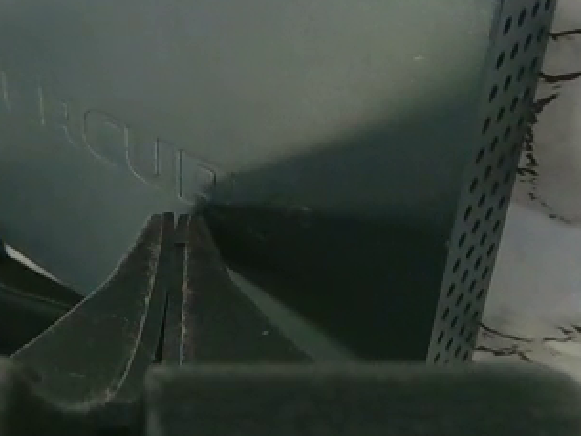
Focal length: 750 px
How far apart are point (539, 274) and point (258, 257) in real space, point to point? No need to be exact.
about 0.05m
What's the camera depth reading for point (258, 257)? No need to be exact.
about 0.14m
Give me the direct distance from point (329, 335) to point (455, 433). No need to be exact.
about 0.11m
Give an estimate of the distance between point (27, 316) and point (469, 33). No need to be exact.
about 0.16m
What distance separates point (469, 33) from the camera? No need to be exact.
about 0.10m
Seen from the camera, which is farther off, point (41, 96) or point (539, 274)?
point (41, 96)
Checking: how far is point (27, 316) from my camera right now? No need to be exact.
about 0.21m
